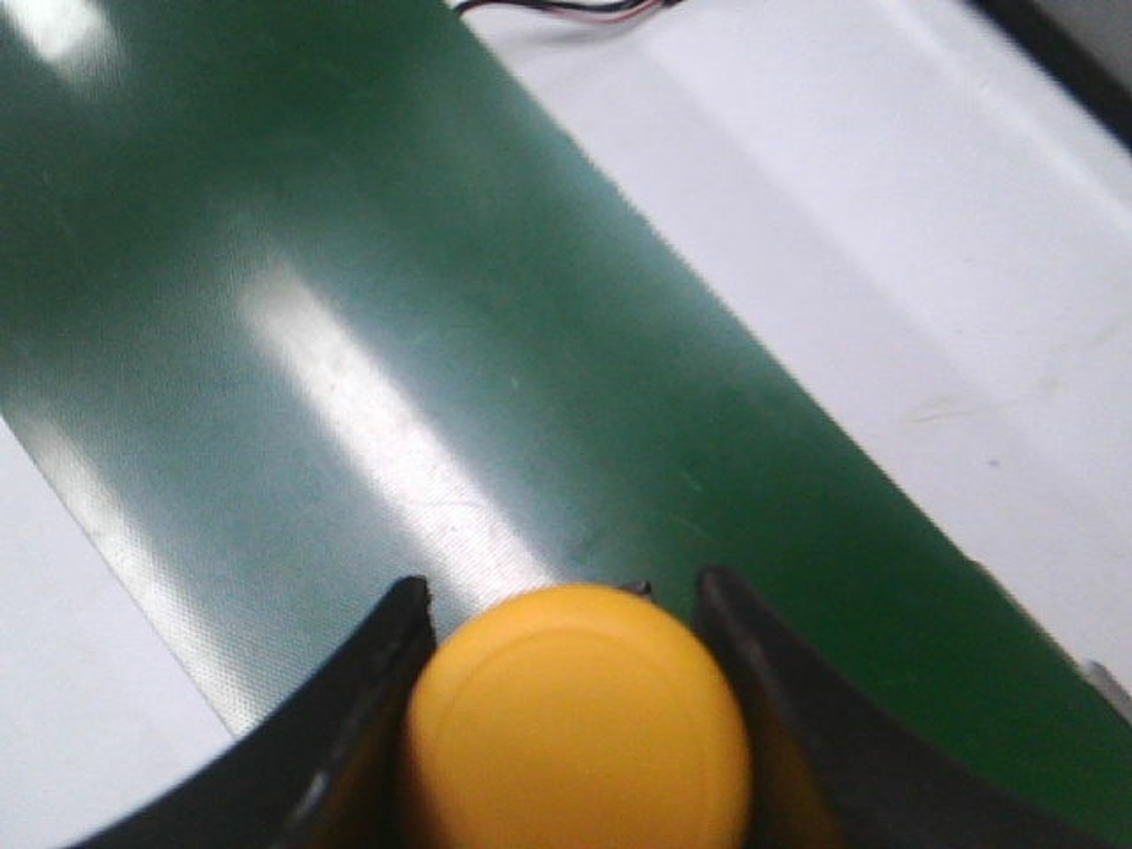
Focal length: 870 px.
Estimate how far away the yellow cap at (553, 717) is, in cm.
8.9
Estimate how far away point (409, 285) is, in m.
0.212
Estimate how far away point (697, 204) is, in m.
0.297
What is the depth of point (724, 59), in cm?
31.2
